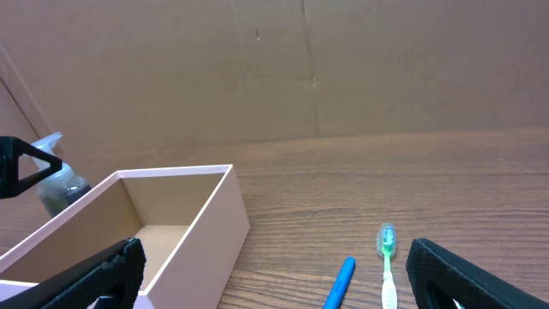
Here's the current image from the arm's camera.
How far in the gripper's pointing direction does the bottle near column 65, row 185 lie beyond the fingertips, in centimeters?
26.4
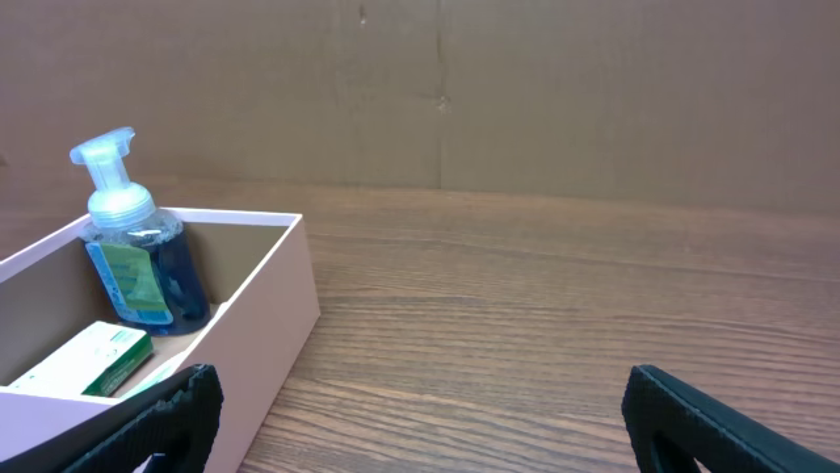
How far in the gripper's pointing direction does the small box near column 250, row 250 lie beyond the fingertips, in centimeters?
25.7
